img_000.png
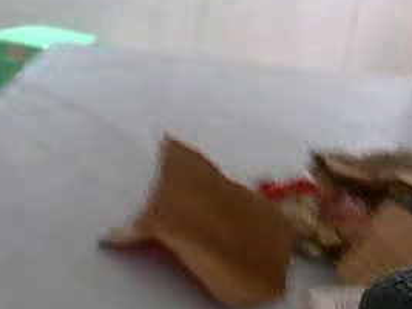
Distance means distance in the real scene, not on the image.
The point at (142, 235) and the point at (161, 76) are 0.457 m apart.
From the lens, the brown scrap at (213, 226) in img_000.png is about 0.356 m away.
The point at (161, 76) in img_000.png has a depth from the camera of 0.791 m.
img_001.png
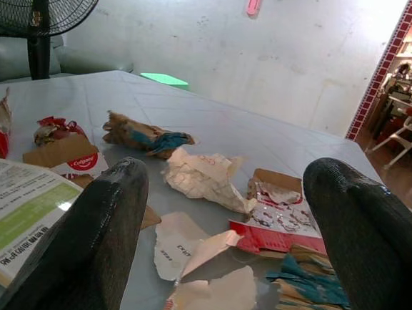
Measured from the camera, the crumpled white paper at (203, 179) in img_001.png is 0.324 m away.
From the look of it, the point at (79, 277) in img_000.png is 0.326 m from the camera.
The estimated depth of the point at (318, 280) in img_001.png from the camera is 0.219 m.
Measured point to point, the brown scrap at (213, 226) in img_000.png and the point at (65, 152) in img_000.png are 0.194 m apart.
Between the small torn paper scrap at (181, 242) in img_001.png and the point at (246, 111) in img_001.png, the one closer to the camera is the small torn paper scrap at (181, 242) in img_001.png.
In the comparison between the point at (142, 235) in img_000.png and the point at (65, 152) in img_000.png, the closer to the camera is the point at (142, 235) in img_000.png.
